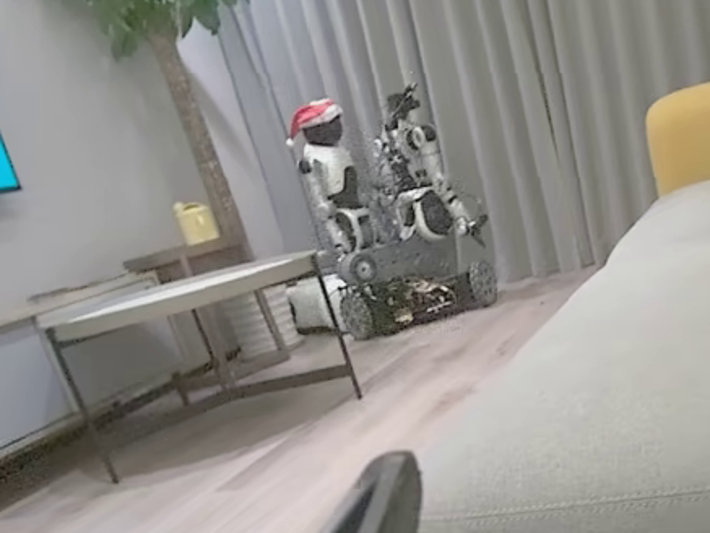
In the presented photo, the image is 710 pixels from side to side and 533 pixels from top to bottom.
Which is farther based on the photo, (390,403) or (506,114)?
(506,114)

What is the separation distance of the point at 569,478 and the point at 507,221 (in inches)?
134.28

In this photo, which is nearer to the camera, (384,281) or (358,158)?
(384,281)

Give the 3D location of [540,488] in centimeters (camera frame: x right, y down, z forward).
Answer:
(14.6, 17.9, 62.9)

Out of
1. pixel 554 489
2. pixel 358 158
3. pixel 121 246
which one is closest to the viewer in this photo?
pixel 554 489

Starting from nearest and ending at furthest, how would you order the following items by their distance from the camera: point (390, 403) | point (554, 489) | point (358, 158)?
point (554, 489)
point (390, 403)
point (358, 158)

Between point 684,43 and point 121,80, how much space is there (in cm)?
234.9

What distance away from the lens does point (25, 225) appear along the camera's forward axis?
3174mm

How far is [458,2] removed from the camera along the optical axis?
390.3 cm

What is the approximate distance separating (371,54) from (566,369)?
3466 mm

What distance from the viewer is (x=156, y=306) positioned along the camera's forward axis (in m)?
2.340

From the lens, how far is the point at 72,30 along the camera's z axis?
360.6cm

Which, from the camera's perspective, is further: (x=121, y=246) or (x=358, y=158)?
(x=358, y=158)

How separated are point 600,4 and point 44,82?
7.294ft

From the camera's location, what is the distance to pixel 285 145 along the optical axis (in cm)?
443.1

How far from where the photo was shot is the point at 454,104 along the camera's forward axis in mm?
3994

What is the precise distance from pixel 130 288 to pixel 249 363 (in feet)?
2.018

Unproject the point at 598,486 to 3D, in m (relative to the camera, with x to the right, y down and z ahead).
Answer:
(0.187, 0.171, 0.597)

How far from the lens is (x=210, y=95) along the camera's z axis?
4.262 meters

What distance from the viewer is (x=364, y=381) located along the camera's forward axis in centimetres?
275.0

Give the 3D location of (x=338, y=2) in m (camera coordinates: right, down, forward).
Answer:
(-0.043, -1.225, 4.182)

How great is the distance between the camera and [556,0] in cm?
369.7

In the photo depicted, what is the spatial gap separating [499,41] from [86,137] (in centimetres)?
176.7
